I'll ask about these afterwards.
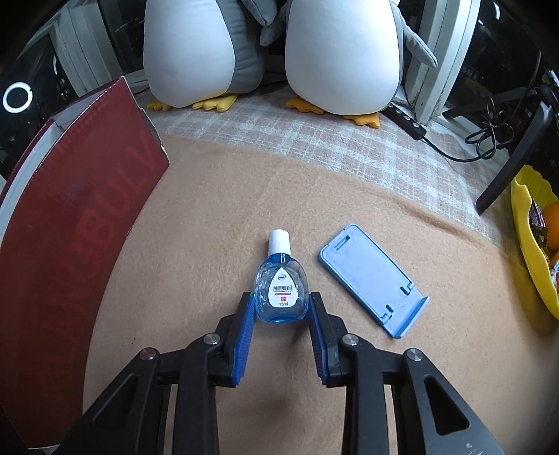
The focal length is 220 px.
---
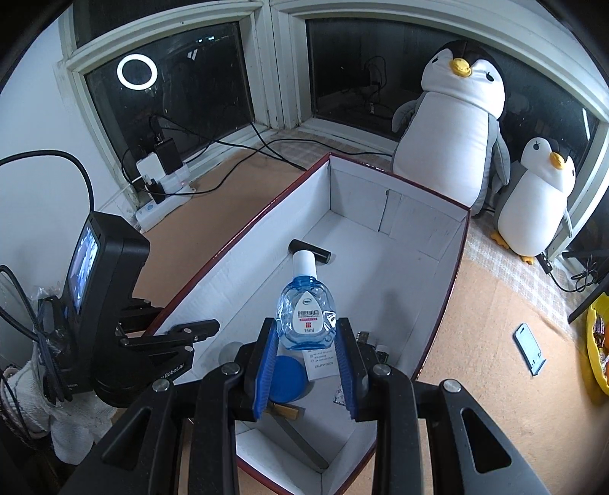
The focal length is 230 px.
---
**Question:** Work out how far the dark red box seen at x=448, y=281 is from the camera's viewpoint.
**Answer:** The camera sees the dark red box seen at x=448, y=281 at a depth of 17.4 cm.

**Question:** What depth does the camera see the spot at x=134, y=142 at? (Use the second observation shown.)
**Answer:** Judging by eye, the spot at x=134, y=142 is 31.0 cm from the camera.

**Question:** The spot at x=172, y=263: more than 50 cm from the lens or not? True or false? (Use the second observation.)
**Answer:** false

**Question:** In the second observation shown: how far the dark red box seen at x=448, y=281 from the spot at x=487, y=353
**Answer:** The distance from the dark red box seen at x=448, y=281 to the spot at x=487, y=353 is 14.9 cm.

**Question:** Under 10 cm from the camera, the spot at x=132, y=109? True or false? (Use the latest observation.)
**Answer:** false

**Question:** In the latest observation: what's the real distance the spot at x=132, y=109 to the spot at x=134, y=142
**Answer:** The distance separating the spot at x=132, y=109 and the spot at x=134, y=142 is roughly 8.0 cm.

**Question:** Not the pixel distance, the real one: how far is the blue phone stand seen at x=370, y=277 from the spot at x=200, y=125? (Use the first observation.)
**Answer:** Taking depth into account, the blue phone stand seen at x=370, y=277 and the spot at x=200, y=125 are 22.8 cm apart.

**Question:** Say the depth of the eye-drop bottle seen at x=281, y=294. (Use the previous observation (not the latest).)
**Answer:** The eye-drop bottle seen at x=281, y=294 has a depth from the camera of 11.3 cm.

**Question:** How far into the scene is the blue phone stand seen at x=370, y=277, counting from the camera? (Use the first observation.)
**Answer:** Looking through the camera, the blue phone stand seen at x=370, y=277 is about 12.9 cm away.

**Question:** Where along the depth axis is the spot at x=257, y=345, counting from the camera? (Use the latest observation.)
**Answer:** The spot at x=257, y=345 is at a depth of 9.4 cm.

